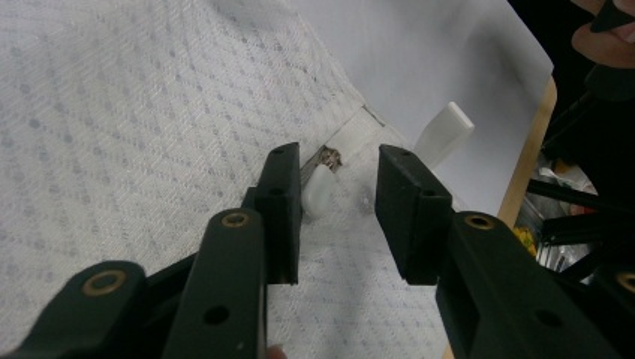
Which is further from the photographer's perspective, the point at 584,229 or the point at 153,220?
the point at 584,229

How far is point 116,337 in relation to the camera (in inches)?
1.79

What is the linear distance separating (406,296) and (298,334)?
1.77 inches

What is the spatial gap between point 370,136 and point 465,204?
6.0 cm

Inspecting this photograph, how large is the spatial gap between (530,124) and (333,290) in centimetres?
18.3

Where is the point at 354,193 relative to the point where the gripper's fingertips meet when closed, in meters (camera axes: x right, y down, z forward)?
(0.009, 0.010, 0.016)

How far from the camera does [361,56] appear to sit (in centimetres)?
14.9

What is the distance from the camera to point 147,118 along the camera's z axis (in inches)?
3.90

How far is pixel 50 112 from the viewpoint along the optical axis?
0.09 metres

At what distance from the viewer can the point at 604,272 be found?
6.1 cm

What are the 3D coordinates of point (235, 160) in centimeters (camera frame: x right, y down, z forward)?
(-2.8, -0.6, 10.9)

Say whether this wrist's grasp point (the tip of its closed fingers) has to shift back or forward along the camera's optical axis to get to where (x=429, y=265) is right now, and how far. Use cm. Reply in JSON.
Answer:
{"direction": "back", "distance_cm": 2.6}

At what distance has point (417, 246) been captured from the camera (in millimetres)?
80

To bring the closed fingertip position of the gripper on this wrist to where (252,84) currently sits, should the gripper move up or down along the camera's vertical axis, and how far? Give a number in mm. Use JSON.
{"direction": "up", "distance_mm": 30}

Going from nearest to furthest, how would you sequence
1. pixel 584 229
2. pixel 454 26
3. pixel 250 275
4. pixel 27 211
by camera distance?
pixel 250 275, pixel 27 211, pixel 454 26, pixel 584 229

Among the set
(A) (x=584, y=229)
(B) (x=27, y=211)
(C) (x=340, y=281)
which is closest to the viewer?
(B) (x=27, y=211)

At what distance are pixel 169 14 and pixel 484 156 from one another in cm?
16.1

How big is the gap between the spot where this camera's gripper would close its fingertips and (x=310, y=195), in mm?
13

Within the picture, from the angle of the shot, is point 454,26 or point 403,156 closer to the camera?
point 403,156

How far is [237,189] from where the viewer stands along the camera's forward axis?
4.22 inches

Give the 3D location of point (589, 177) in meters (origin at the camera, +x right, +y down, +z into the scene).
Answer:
(1.165, -0.011, 1.383)

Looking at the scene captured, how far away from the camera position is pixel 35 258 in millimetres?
78

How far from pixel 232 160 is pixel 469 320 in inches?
3.20

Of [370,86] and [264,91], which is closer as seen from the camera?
[264,91]

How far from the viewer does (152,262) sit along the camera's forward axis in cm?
9.0

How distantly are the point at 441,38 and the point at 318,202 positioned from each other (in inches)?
5.30

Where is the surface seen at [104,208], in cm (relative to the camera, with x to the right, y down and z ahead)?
(-5.8, 0.8, 8.8)
